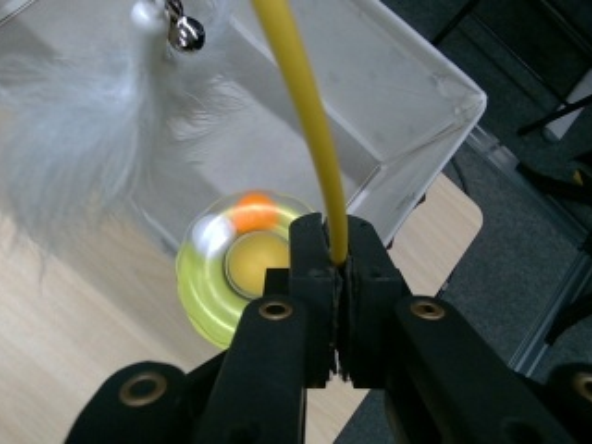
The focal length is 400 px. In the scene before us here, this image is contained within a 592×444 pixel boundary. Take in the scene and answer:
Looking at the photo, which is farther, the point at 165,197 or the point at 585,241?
the point at 585,241

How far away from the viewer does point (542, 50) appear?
1433 mm

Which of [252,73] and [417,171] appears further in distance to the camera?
[252,73]

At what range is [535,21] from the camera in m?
1.45

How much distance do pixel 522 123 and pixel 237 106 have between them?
1.22 m

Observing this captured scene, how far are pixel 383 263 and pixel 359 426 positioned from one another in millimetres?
1179

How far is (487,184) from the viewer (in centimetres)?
129.9

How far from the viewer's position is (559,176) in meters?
1.36

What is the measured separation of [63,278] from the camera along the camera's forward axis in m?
0.43

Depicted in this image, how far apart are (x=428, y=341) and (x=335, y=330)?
2.7cm

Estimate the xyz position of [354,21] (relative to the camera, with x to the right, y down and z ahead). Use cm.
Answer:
(5.7, -19.7, 39.4)

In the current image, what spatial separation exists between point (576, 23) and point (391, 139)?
3.803ft

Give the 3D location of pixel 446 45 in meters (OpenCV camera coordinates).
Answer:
(0.507, -0.595, 1.353)

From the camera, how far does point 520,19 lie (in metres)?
1.44

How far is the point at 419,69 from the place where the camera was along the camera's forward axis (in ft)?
1.25

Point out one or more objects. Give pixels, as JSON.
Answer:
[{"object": "yellow wire", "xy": [302, 111]}]

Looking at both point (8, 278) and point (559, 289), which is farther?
point (559, 289)

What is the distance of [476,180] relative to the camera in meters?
1.29
